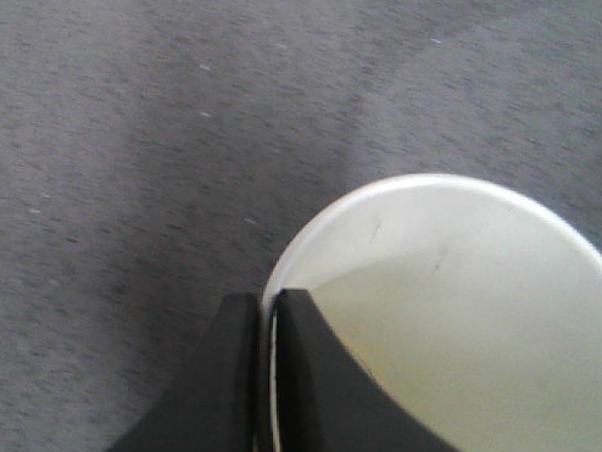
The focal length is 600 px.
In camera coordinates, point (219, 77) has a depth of 37.3 cm.
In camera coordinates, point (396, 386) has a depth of 17.3 cm.
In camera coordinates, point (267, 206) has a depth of 33.9 cm.
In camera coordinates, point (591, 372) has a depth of 14.2 cm.
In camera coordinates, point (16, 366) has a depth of 29.7 cm.
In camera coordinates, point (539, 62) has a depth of 38.9 cm.
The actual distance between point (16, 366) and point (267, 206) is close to 15.2 cm.
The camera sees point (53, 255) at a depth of 32.0 cm.
